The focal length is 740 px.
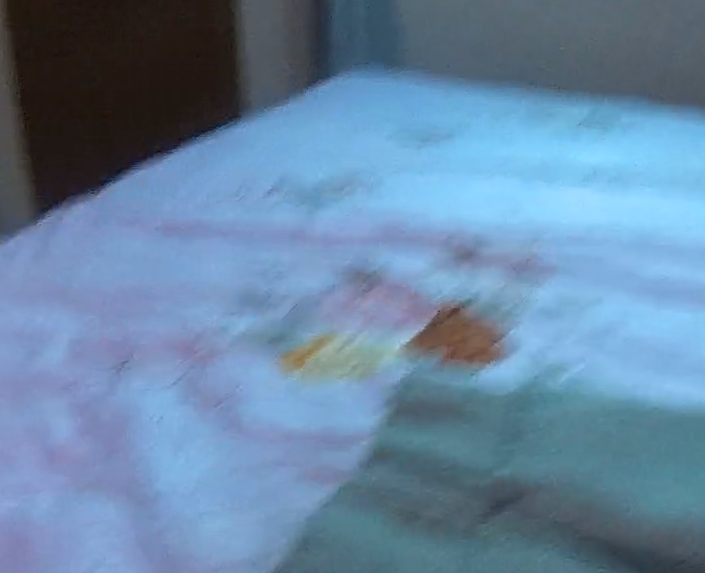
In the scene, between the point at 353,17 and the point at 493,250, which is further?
the point at 353,17

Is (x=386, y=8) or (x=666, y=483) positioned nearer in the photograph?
(x=666, y=483)

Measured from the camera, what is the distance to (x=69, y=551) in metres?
0.248

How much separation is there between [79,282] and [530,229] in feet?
1.071

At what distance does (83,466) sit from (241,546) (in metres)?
0.092

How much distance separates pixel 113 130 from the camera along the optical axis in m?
2.060

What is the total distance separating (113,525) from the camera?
26.2 cm

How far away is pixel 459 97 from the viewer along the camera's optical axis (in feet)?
3.747

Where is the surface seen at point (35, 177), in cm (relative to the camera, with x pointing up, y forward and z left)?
(39.3, 222.3, 101.2)

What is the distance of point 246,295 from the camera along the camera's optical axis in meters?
0.454

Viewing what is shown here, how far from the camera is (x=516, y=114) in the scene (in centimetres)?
102.3

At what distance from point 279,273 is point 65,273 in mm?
161

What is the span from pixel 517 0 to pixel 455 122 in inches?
32.51

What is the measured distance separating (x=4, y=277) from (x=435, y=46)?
1391 mm

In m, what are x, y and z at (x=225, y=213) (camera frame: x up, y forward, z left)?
(0.062, 0.604, 0.104)

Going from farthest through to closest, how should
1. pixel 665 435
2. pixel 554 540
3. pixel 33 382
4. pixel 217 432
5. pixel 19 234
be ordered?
pixel 19 234 → pixel 33 382 → pixel 217 432 → pixel 665 435 → pixel 554 540

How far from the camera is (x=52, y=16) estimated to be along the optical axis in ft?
6.520

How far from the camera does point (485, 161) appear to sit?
2.483 feet

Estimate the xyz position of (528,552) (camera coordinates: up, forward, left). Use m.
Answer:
(-0.079, 0.208, -0.053)

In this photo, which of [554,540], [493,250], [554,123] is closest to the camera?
[554,540]

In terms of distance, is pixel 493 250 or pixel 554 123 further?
pixel 554 123

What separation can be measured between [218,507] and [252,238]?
301mm

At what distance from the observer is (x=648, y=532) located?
0.211 meters
